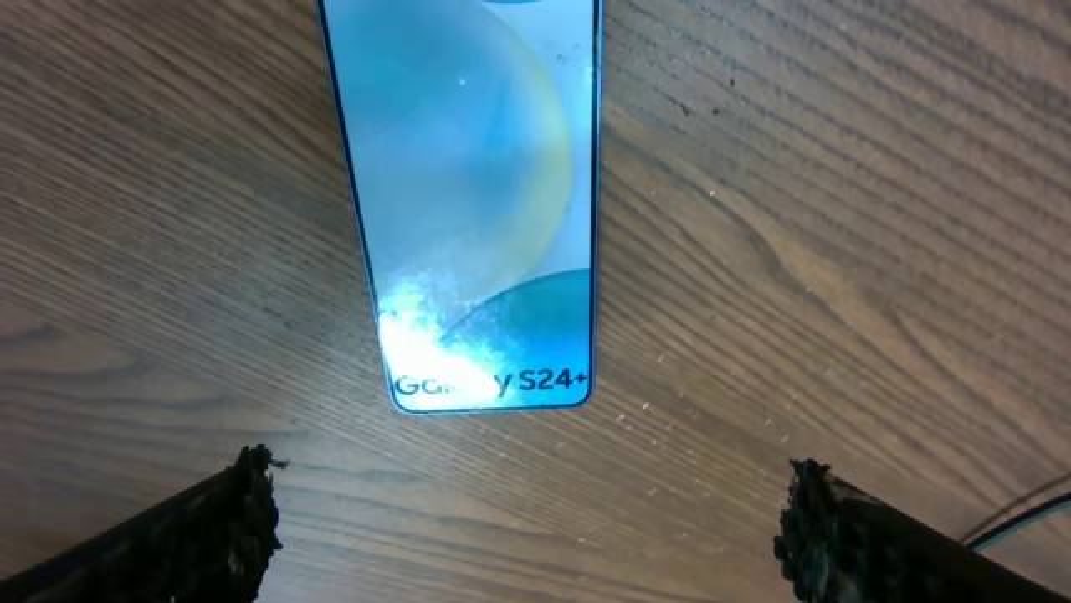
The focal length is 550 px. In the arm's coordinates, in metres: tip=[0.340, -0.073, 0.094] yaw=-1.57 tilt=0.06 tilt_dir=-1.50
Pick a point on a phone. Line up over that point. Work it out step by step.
Phone: at (466, 76)
Spot straight below the gripper: (516, 280)
Error right in the picture ≈ -0.014 m
Error up in the picture ≈ 0.062 m
Picture right, in the arm's axes = (cos(yaw), sin(yaw)) = (cos(-1.57), sin(-1.57)) = (0.001, -1.000)
Picture up, in the arm's axes = (-sin(yaw), cos(yaw)) = (1.000, 0.001)
Move = error right × picture right + error up × picture up = -0.014 × (0.001, -1.000) + 0.062 × (1.000, 0.001) = (0.062, 0.014) m
Target = tip + move = (0.340, -0.073) + (0.062, 0.014) = (0.402, -0.059) m
Distance to move = √(0.062² + 0.014²) = 0.064 m
Already lined up (within 0.02 m)? 0.064 ≥ 0.02, so no
